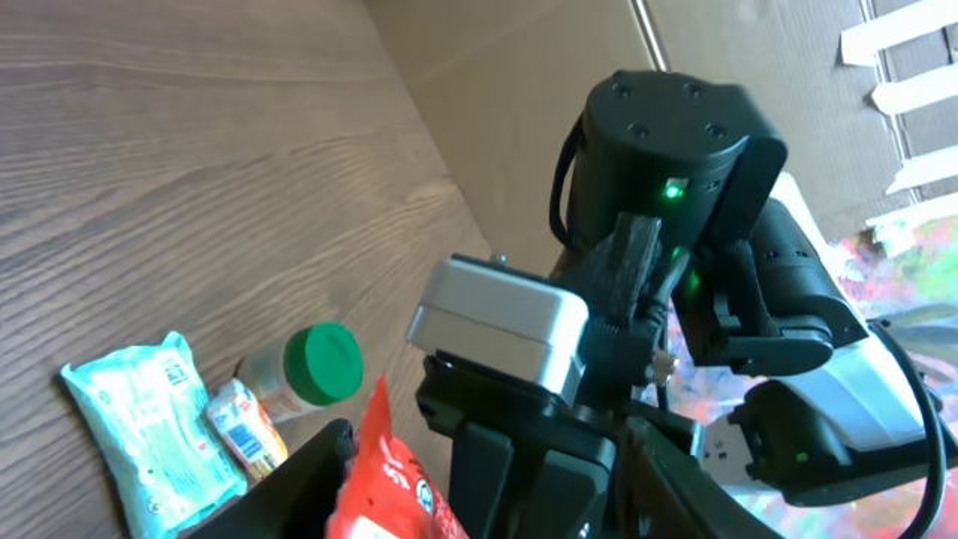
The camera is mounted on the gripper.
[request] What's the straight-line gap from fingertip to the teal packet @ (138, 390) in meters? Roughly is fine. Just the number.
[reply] 0.32
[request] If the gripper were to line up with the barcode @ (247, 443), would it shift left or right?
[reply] left
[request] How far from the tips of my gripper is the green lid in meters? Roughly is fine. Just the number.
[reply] 0.32
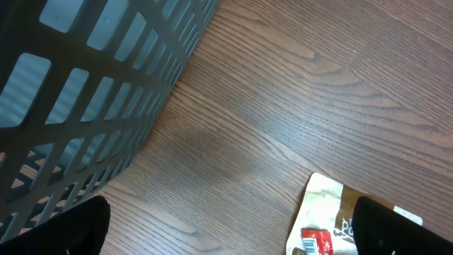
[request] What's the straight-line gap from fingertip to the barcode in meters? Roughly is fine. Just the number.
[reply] 0.25
